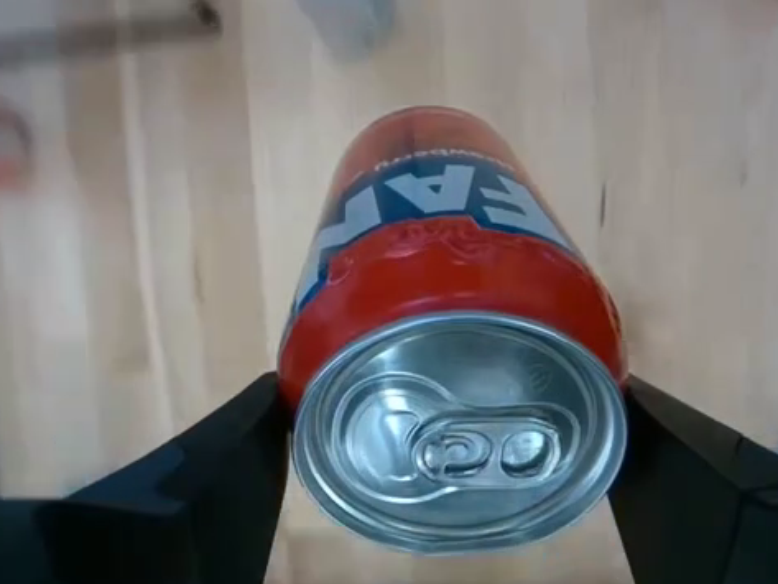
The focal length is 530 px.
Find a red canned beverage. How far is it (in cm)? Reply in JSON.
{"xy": [451, 313], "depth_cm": 7.7}
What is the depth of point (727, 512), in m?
0.062
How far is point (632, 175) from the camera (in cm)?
35.0
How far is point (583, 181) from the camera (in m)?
0.354
